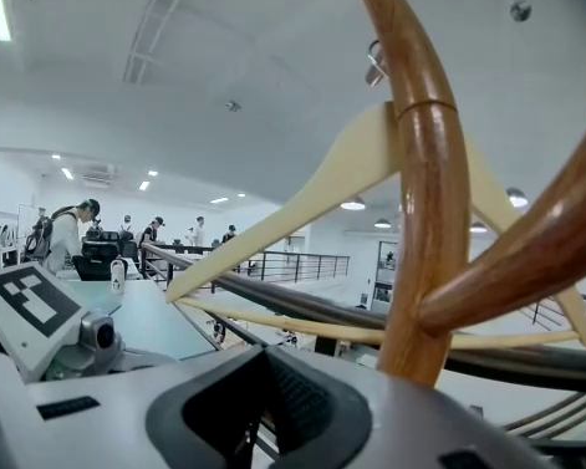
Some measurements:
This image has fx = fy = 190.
> So how far away from us is the surface at [290, 214] in this picture? Give it in millimeters. Roughly is fine. Just the number.
124
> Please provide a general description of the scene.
The view looks past dark gripper hardware towards a pale clothes hanger hanging on a glossy brown wooden stand. Behind it is a bright, white-walled interior with ceiling lights and a railing. Several people are visible in the background on the left, near tables and equipment.
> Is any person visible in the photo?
Yes, several people are visible.
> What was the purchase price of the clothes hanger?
The price of the clothes hanger cannot be determined from the photo.
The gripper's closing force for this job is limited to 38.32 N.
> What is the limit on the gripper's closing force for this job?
38.32 N
